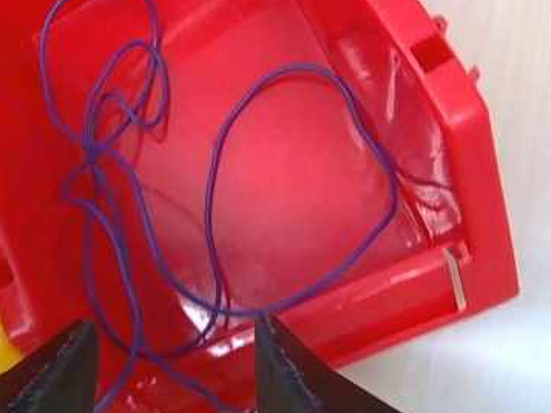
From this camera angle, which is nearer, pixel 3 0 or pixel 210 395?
pixel 210 395

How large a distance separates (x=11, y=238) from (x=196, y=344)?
0.08 m

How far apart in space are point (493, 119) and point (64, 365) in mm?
163

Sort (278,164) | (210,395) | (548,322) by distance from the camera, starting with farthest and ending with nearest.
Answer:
(278,164), (548,322), (210,395)

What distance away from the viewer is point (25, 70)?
23.1cm

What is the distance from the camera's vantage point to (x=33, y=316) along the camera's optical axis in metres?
0.15

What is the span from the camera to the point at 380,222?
0.21 m

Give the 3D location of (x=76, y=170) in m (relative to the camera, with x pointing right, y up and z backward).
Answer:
(-0.075, 0.014, -0.225)

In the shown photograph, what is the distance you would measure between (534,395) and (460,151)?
9.6 cm

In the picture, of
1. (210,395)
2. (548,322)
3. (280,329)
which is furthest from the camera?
(548,322)

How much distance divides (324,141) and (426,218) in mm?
43

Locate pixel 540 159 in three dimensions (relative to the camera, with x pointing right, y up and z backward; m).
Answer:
(0.084, 0.015, -0.208)

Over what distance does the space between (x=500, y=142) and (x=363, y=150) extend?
4.4 cm

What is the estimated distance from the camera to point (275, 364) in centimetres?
11.3

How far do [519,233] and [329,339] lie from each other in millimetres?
76

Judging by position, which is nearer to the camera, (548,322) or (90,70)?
(548,322)

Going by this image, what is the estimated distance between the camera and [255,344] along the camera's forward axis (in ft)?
0.50

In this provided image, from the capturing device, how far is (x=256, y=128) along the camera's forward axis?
0.22m

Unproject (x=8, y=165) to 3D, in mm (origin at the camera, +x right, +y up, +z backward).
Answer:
(-80, 13, -176)

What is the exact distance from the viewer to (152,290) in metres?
0.21

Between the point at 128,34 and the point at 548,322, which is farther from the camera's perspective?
the point at 128,34

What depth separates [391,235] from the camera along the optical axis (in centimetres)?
20.8

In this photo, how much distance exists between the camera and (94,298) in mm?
214
